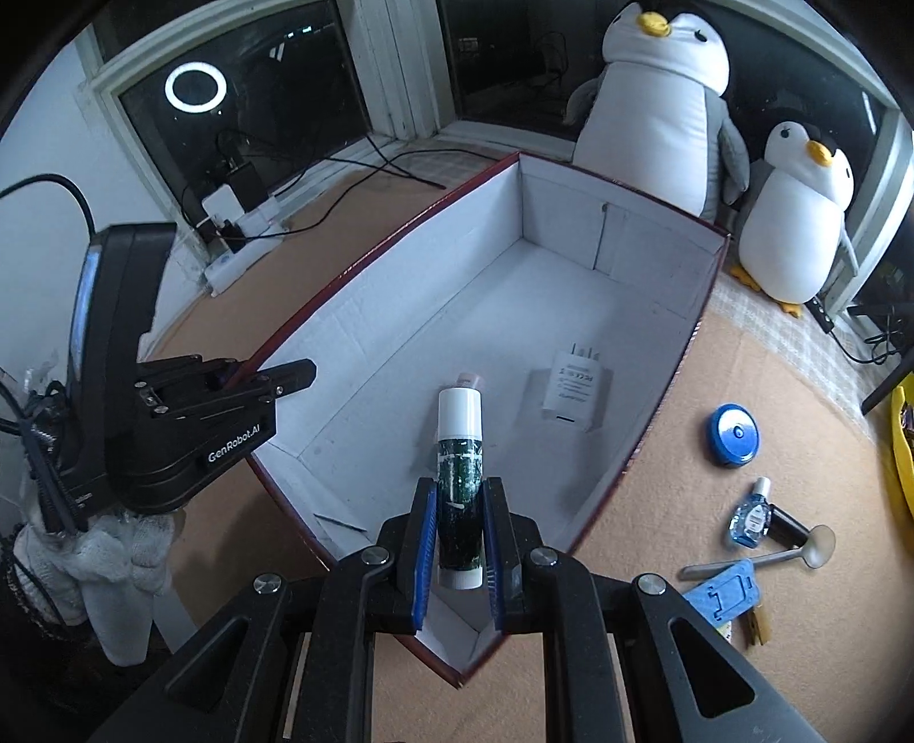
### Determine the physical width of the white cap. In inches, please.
0.6 inches

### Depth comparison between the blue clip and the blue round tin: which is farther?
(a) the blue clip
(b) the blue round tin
b

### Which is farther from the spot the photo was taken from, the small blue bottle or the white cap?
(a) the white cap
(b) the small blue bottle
b

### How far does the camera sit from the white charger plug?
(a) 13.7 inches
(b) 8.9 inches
b

